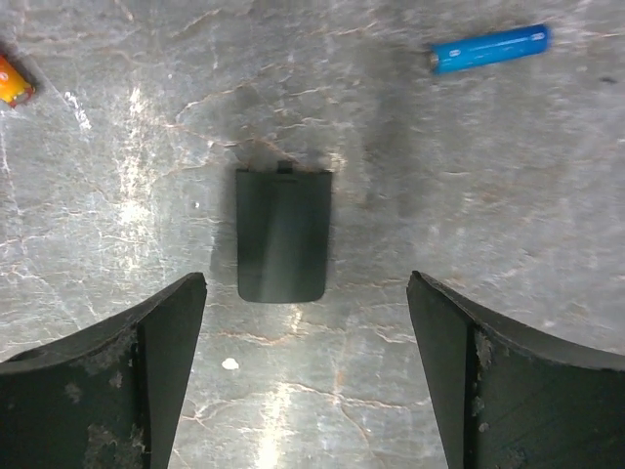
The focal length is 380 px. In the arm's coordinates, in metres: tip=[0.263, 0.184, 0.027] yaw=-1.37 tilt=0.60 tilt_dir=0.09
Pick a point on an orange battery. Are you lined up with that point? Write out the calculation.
Orange battery: at (16, 90)
Going straight down, the gripper lands at: (302, 268)
Offset right in the picture ≈ -0.097 m
Offset up in the picture ≈ 0.071 m
Picture right, in the arm's axes = (cos(yaw), sin(yaw)) = (cos(-1.37), sin(-1.37)) = (0.199, -0.980)
Picture up, in the arm's axes = (-sin(yaw), cos(yaw)) = (0.980, 0.199)
Move = offset right × picture right + offset up × picture up = -0.097 × (0.199, -0.980) + 0.071 × (0.980, 0.199) = (0.050, 0.109) m
New position = tip + move = (0.263, 0.184) + (0.050, 0.109) = (0.313, 0.293) m
Distance to move = √(0.050² + 0.109²) = 0.120 m
Lined up (within 0.02 m)? 0.120 ≥ 0.02, so no
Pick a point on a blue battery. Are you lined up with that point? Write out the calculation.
Blue battery: at (518, 43)
Going straight down, the gripper lands at: (302, 268)
Offset right in the picture ≈ 0.079 m
Offset up in the picture ≈ 0.086 m
Picture right, in the arm's axes = (cos(yaw), sin(yaw)) = (cos(-1.37), sin(-1.37)) = (0.199, -0.980)
Picture up, in the arm's axes = (-sin(yaw), cos(yaw)) = (0.980, 0.199)
Move = offset right × picture right + offset up × picture up = 0.079 × (0.199, -0.980) + 0.086 × (0.980, 0.199) = (0.100, -0.060) m
New position = tip + move = (0.263, 0.184) + (0.100, -0.060) = (0.363, 0.124) m
Distance to move = √(0.100² + (-0.060)²) = 0.117 m
Lined up (within 0.02 m)? 0.117 ≥ 0.02, so no
